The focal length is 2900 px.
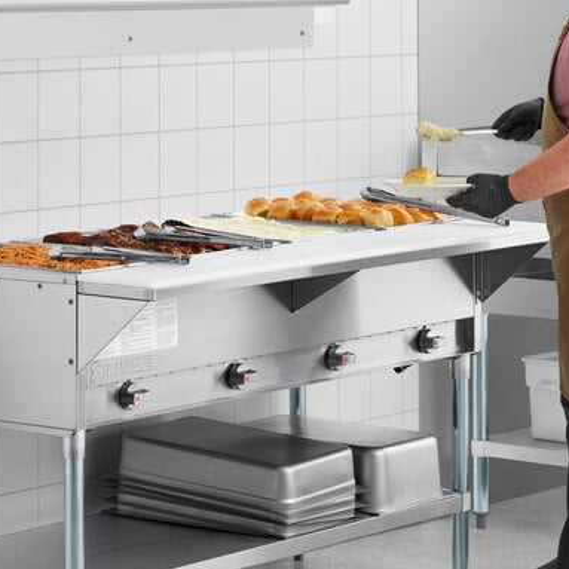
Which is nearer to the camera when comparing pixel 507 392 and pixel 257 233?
pixel 257 233

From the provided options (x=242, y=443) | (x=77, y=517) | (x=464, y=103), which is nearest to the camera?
(x=77, y=517)

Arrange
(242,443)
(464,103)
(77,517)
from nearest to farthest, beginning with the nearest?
1. (77,517)
2. (242,443)
3. (464,103)

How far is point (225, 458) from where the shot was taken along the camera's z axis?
674cm

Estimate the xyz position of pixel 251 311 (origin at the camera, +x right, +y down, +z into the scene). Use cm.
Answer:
(-7, 6, 637)

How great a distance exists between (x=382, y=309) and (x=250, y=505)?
56 centimetres

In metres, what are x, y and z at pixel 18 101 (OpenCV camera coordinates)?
(-0.61, -0.42, 6.69)

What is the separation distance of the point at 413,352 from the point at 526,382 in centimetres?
140

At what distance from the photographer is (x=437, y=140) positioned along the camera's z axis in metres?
7.24

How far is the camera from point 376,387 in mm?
8338

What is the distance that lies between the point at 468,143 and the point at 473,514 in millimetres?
1067

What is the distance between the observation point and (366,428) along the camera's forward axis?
293 inches

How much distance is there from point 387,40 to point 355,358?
1.68m

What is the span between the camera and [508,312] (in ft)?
27.6

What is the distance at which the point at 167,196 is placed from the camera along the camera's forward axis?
7301mm

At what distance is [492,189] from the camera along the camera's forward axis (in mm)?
6542

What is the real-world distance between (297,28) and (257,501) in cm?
136

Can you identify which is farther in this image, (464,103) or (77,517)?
(464,103)

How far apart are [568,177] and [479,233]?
728 mm

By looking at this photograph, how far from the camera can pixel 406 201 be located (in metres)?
7.18

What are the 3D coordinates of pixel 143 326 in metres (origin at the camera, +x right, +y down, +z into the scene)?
(-0.29, 0.09, 5.99)

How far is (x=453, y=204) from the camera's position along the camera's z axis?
6.67 m
